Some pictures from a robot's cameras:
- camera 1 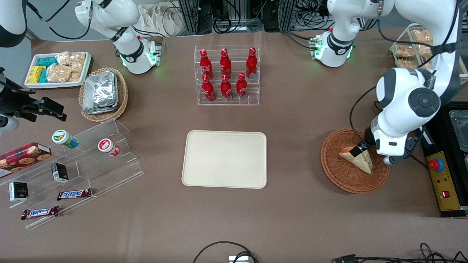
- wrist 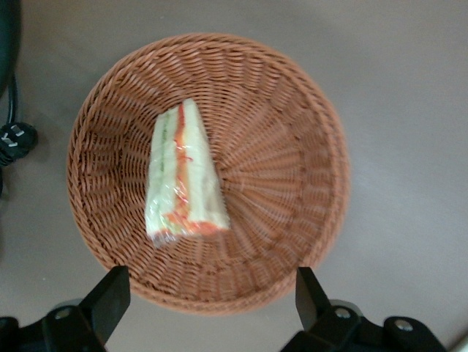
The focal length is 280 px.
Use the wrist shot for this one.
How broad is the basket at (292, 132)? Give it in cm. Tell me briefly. The basket at (292, 132): about 28.9cm.
